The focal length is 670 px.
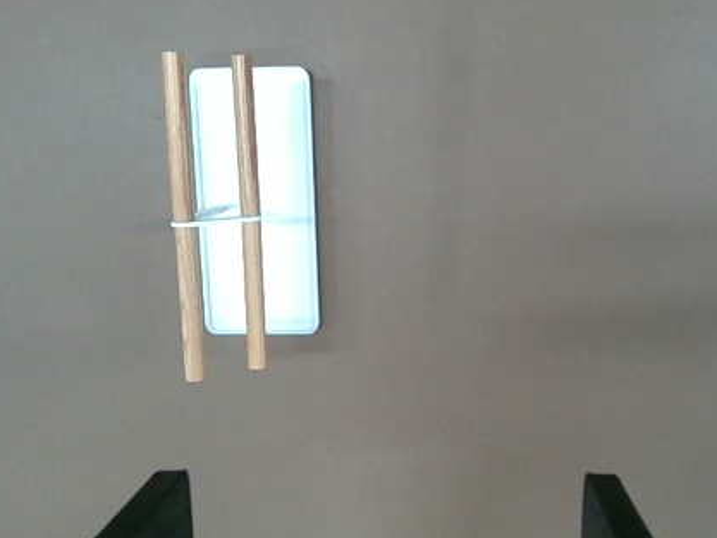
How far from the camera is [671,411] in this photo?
1.977 ft

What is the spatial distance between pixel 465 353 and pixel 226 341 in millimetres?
226

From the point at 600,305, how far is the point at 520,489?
0.196 metres

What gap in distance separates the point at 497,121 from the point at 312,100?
0.545 feet

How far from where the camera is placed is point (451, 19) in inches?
22.51

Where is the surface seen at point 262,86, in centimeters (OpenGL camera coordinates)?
(-8.4, 16.1, -59.7)

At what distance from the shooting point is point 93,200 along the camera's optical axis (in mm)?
641

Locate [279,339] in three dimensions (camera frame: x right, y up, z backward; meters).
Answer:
(-0.073, -0.066, -0.640)

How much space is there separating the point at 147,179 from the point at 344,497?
1.166 ft

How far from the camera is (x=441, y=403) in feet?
2.066

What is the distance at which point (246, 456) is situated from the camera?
664 millimetres

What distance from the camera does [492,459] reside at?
0.633 metres

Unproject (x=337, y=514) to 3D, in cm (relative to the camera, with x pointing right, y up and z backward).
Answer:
(-1.9, -24.2, -66.2)

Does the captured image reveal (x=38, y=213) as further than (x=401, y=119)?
Yes

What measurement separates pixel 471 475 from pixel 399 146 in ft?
1.049

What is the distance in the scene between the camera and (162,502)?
14.0 cm

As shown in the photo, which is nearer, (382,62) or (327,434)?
(382,62)

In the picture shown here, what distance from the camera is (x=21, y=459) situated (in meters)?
0.694

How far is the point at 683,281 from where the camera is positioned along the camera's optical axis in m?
0.581

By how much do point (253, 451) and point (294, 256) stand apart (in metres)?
0.197

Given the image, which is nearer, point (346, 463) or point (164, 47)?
point (164, 47)
